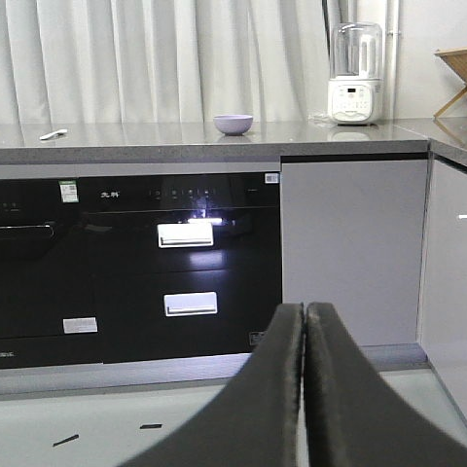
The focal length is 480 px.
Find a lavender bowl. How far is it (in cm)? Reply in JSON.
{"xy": [233, 124], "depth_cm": 153.2}
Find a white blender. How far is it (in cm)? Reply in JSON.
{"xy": [355, 73], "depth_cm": 182.3}
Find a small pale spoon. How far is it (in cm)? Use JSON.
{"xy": [54, 133], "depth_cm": 157.8}
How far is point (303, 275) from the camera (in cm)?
157.3
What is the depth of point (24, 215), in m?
1.418
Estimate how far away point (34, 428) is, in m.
1.468
